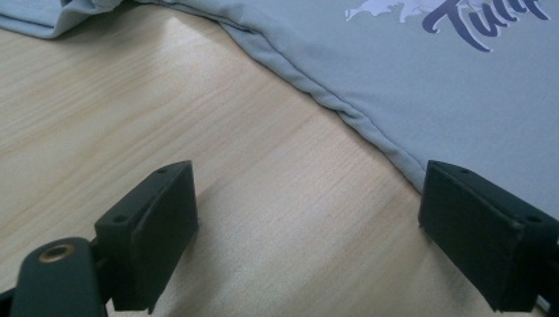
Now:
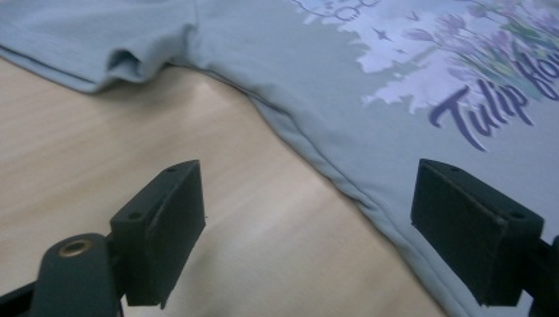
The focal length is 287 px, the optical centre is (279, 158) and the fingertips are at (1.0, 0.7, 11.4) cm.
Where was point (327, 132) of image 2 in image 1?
[304, 46]
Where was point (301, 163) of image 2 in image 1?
[277, 82]
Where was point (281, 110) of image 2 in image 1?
[253, 30]
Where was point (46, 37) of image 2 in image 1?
out of view
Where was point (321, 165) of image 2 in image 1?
[298, 81]
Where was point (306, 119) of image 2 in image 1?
[279, 35]
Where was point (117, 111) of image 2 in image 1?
[84, 54]
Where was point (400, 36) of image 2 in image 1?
out of view
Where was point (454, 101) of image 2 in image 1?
[452, 4]
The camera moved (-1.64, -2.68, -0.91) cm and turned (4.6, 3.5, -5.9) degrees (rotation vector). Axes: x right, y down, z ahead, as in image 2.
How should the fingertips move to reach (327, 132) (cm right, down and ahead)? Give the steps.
Same point in image 1: (304, 46)
Lens distortion: small
Corrected for the turn = (304, 46) rotated by (-4.6, -3.5, 5.9) degrees = (296, 74)
Disparity in y = 74 - 132 = -58 px
Pixels from centre = 74 - 158 = -84 px
Depth = (focal length · move down - pixels from centre · move ahead) / disparity = (287 · (-2.68) - (-84) · (-0.91)) / (-58) = (-769.16 - 76.44) / (-58) = -845.6 / (-58) = 14.6 cm
Right of the camera = (x - centre x) · depth / focal length = (327 - 279) · 14.6 / 287 = 2.4 cm
Down from the camera = (y - centre y) · depth / focal length = (132 - 158) · 14.6 / 287 = -1.3 cm
From the fingertips = (right, down, depth) - fingertips = (2.4, -1.3, 14.6) - (1.0, 0.7, 11.4) = (1.4, -2.0, 3.2) cm
Between the fingers? no
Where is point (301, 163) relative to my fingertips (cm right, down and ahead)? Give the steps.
Same point in image 1: (277, 82)
Lens distortion: small
Corrected for the turn = (277, 82) rotated by (-4.6, -3.5, 5.9) degrees = (266, 105)
Disparity in y = 105 - 163 = -58 px
Pixels from centre = 105 - 158 = -53 px
Depth = (focal length · move down - pixels from centre · move ahead) / disparity = (287 · (-2.68) - (-53) · (-0.91)) / (-58) = (-769.16 - 48.23) / (-58) = -817.39 / (-58) = 14.1 cm
Right of the camera = (x - centre x) · depth / focal length = (301 - 279) · 14.1 / 287 = 1.1 cm
Down from the camera = (y - centre y) · depth / focal length = (163 - 158) · 14.1 / 287 = 0.2 cm
From the fingertips = (right, down, depth) - fingertips = (1.1, 0.2, 14.1) - (1.0, 0.7, 11.4) = (0.1, -0.5, 2.7) cm
Between the fingers? no
